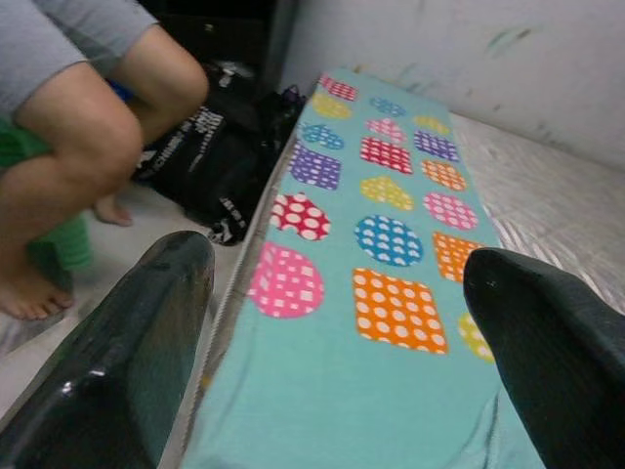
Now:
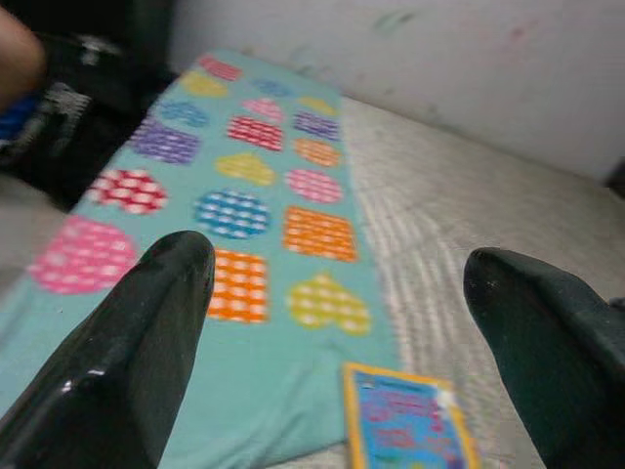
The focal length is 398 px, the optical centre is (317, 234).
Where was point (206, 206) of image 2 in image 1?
[365, 232]
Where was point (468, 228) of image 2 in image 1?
[604, 257]
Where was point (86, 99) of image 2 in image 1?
[218, 118]
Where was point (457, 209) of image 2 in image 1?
[588, 236]
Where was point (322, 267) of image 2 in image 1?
hidden
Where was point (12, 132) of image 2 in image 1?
[158, 150]
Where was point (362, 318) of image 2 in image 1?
hidden
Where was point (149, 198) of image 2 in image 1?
[316, 224]
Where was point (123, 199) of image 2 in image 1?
[296, 225]
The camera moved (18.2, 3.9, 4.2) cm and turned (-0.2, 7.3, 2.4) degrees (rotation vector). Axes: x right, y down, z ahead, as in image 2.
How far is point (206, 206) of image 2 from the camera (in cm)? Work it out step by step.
Match in image 1: (365, 232)
Lens distortion: small
Corrected for the turn = (365, 232) rotated by (0.2, -7.3, -2.4) degrees = (314, 230)
Parallax in x = 314 - 206 = 108 px
Pixels from centre = 314 - 317 = -3 px
Depth = (focal length * move right - pixels from centre * move ahead) / parallax = (398 * 18.2 - (-3) * 4.2) / 108 = (7243.6 - (-12.6)) / 108 = 7256.2 / 108 = 67.2 cm
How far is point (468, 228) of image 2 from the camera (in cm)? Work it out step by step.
Match in image 1: (604, 257)
Lens distortion: small
Corrected for the turn = (604, 257) rotated by (0.2, -7.3, -2.4) degrees = (534, 244)
Parallax in x = 534 - 468 = 66 px
Pixels from centre = 534 - 317 = 217 px
Depth = (focal length * move right - pixels from centre * move ahead) / parallax = (398 * 18.2 - 217 * 4.2) / 66 = (7243.6 - 911.4) / 66 = 6332.2 / 66 = 95.9 cm
